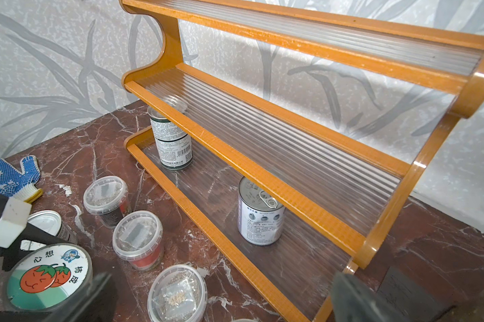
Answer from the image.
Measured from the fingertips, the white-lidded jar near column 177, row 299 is 22 centimeters away.
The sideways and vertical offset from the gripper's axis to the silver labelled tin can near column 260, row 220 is 5 centimeters right and 14 centimeters down.
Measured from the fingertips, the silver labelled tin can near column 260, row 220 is 24 centimeters away.
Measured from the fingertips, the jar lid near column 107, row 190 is 37 centimeters away.
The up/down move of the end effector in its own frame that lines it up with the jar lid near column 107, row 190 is 15 centimeters down.
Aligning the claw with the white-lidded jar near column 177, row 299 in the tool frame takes 6 centimeters left and 18 centimeters down.
